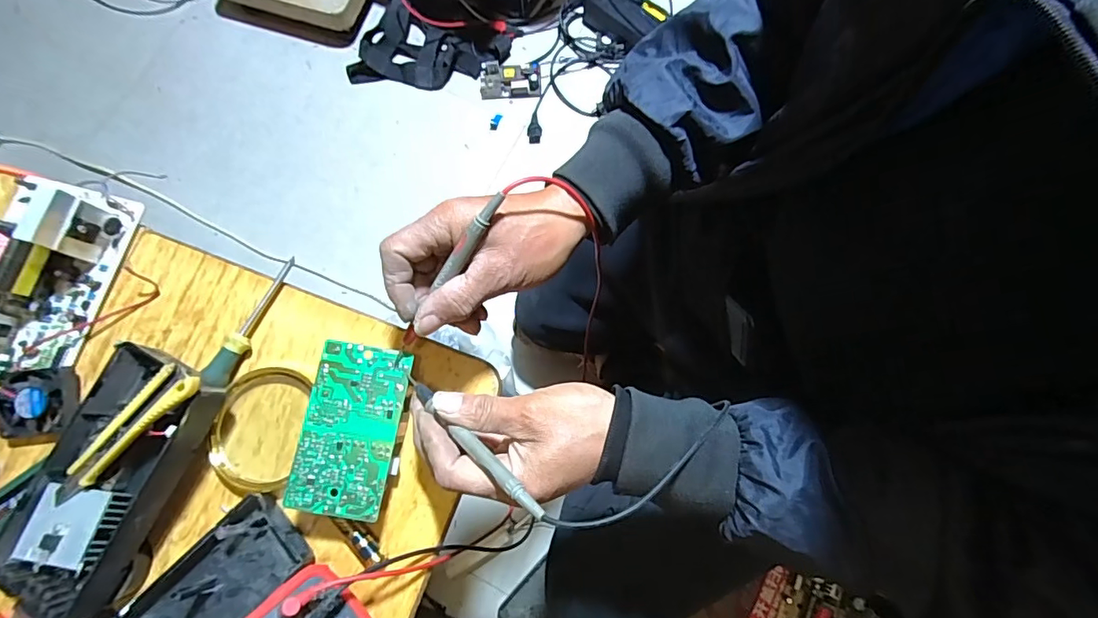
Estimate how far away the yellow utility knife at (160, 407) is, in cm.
33.9
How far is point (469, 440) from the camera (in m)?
0.316
